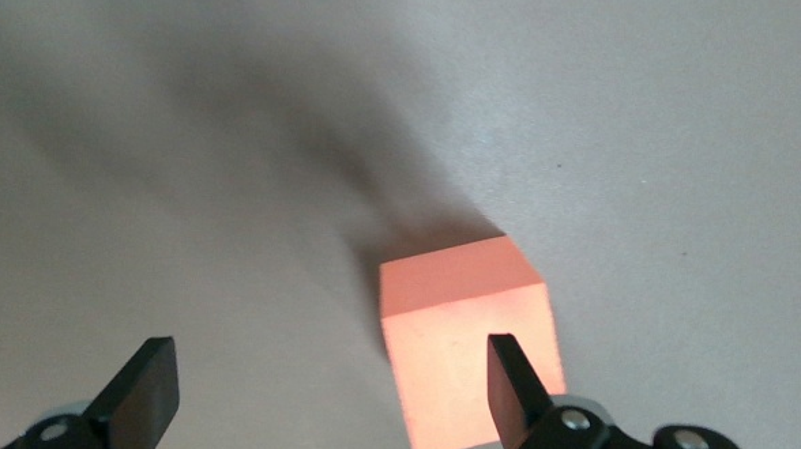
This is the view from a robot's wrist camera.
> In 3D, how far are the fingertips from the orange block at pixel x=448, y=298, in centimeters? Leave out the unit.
4.9
